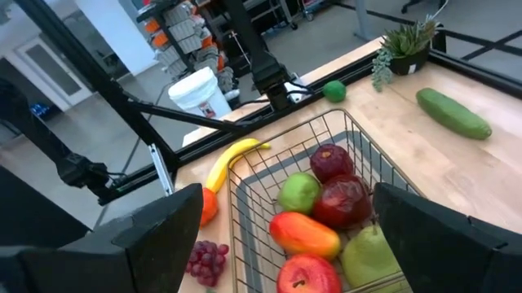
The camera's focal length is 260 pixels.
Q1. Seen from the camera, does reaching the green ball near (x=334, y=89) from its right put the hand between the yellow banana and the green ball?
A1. No.

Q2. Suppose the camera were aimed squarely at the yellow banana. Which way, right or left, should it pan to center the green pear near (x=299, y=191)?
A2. Right.

